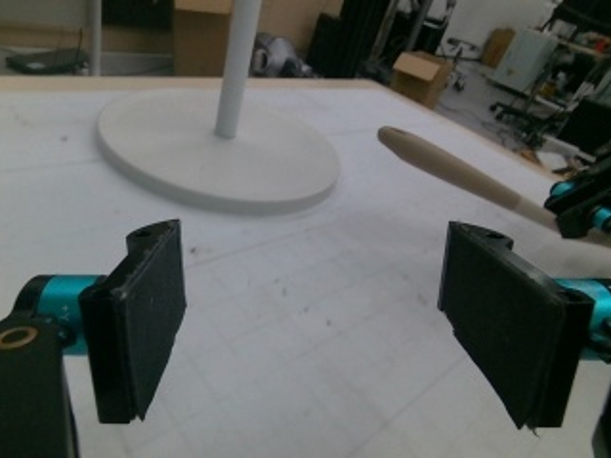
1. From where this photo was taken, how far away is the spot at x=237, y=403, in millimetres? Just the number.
175
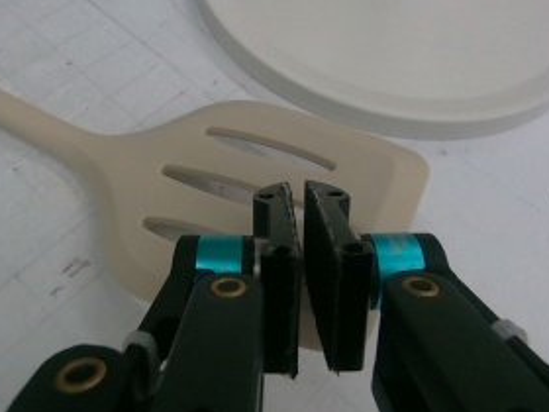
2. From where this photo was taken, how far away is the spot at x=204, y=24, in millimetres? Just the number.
201
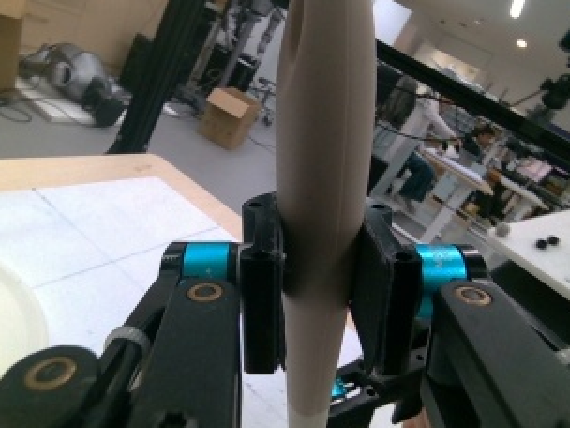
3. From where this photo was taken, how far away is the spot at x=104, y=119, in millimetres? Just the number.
2191
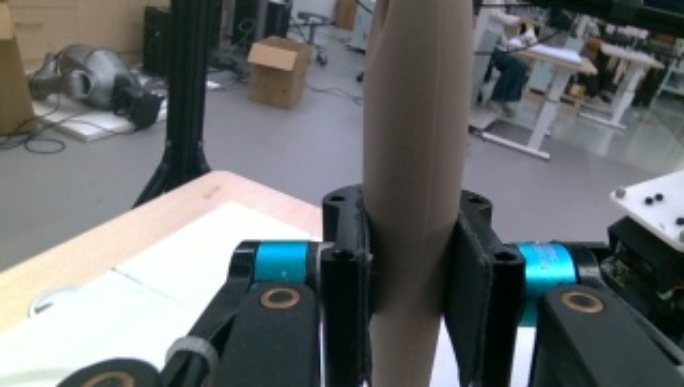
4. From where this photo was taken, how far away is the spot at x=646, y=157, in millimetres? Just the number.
3985
